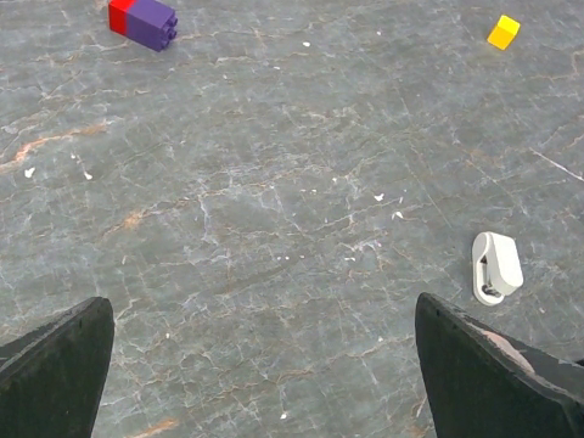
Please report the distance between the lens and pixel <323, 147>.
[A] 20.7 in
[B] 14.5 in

[A]

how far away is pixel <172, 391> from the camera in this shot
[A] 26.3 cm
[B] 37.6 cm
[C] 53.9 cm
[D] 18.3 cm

[B]

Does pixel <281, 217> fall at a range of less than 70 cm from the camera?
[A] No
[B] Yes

[B]

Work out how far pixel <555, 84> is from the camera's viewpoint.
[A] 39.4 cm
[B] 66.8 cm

[B]

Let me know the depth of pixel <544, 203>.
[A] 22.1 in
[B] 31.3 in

[A]

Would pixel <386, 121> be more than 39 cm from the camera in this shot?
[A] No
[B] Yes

[B]

